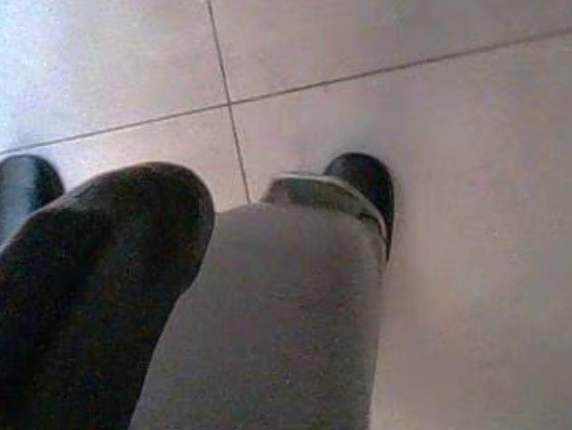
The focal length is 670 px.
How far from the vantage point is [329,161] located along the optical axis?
602 millimetres

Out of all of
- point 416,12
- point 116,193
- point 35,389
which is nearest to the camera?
point 35,389

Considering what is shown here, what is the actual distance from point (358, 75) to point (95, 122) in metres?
0.244

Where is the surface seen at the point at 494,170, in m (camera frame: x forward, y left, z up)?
(0.584, -0.187, 0.040)

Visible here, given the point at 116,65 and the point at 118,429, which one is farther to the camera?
the point at 116,65

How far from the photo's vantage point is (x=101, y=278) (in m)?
0.073

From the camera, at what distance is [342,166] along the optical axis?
58.8 centimetres

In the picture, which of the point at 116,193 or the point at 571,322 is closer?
the point at 116,193

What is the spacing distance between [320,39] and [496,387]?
0.353 meters

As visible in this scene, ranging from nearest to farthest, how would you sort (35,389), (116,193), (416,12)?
(35,389) < (116,193) < (416,12)

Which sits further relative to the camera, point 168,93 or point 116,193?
point 168,93

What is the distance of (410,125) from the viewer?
58.8 cm

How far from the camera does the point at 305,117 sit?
59.9 centimetres

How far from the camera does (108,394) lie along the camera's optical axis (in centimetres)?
7.7

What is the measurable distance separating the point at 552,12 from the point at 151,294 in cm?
56.1

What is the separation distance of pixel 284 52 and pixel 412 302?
0.255m

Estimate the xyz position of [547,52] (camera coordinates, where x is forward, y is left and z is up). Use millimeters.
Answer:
(561, -231, 143)

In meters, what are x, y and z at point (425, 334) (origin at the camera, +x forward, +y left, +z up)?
(0.615, -0.128, -0.109)

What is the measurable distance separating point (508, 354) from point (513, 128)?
20.5 cm

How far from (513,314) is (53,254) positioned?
1.908ft

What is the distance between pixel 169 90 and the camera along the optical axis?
0.610m

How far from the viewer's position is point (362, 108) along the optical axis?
0.591 m

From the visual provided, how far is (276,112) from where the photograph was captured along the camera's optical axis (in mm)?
601
